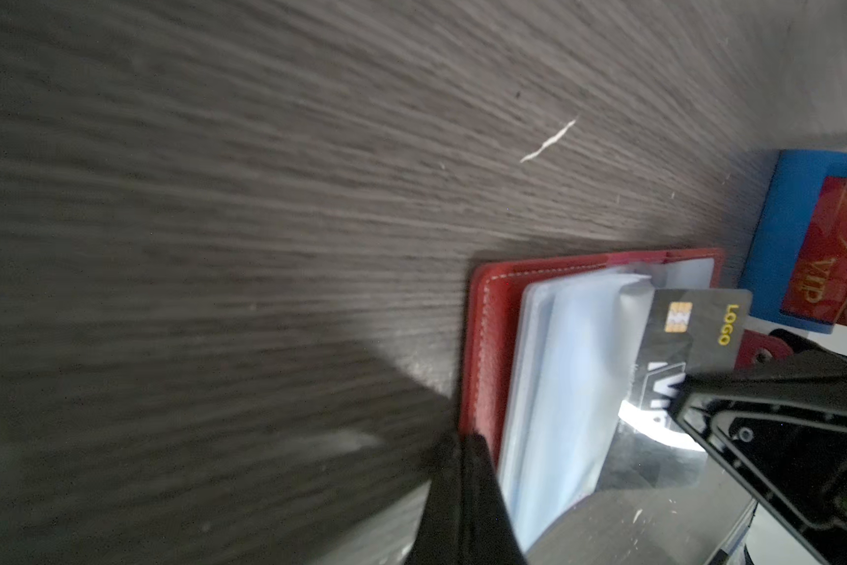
<question>What forward distance along the approach axis separates the fingertips from the dark grey credit card near column 692, row 333 (metres)?</question>
<answer>0.038 meters</answer>
<question>How far off is the red credit card near column 839, row 252 from the hand's fingertips (metres)?</question>
<answer>0.268 meters</answer>
<question>please estimate depth for the blue stand near column 778, row 242
(in metres)</question>
<answer>0.211 meters</answer>
